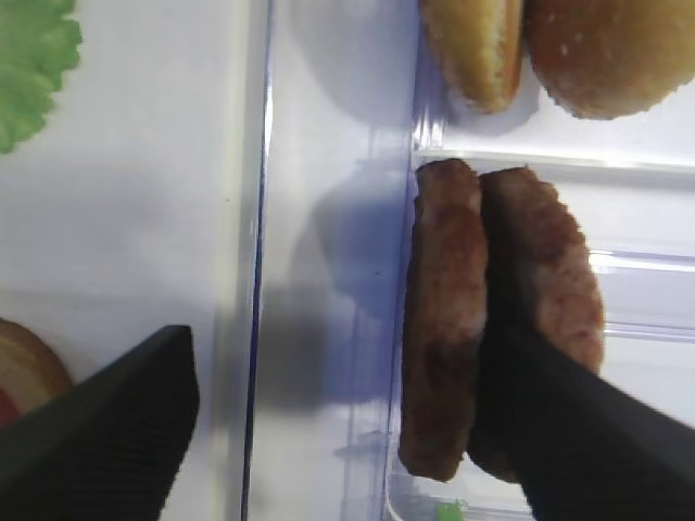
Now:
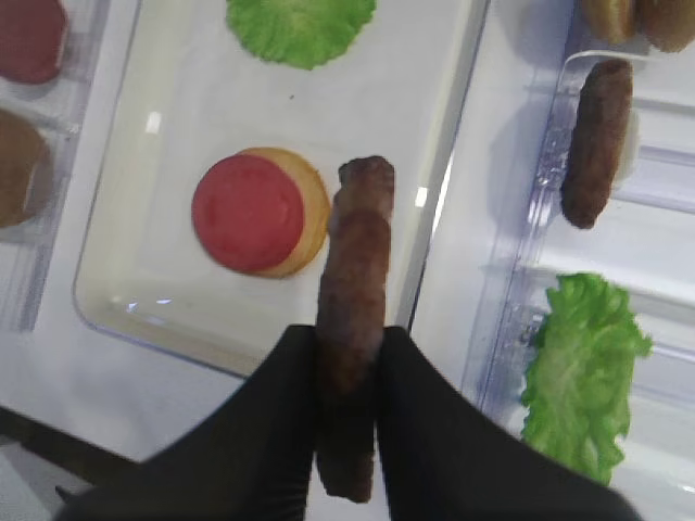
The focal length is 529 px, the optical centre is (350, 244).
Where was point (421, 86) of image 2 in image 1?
[191, 175]
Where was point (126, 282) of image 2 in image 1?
out of view
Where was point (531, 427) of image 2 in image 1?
out of view
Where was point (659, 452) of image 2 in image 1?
out of view
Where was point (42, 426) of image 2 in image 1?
out of view
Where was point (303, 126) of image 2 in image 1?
[0, 261]
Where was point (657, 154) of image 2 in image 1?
hidden
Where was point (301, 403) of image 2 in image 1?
on the gripper
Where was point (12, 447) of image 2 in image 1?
out of view
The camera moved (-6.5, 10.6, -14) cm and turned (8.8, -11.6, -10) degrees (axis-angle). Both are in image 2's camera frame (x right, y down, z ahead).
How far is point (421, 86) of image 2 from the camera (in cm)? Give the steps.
In image 1: (191, 175)
Lens distortion: small
Corrected for the turn = (191, 175) rotated by (-8.8, 11.6, 10) degrees = (310, 241)
Parallax in y = 241 - 86 = 155 px
Pixels from centre = 241 - 244 = -3 px
Depth = (focal length · move down - pixels from centre · move ahead) / parallax = (529 · 10.6 - (-3) · (-14)) / 155 = (5607.4 - 42) / 155 = 5565.4 / 155 = 35.9 cm
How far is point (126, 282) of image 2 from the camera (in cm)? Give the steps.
In image 1: out of view, so can't triangulate
Depth by eye ≈ 41.3 cm
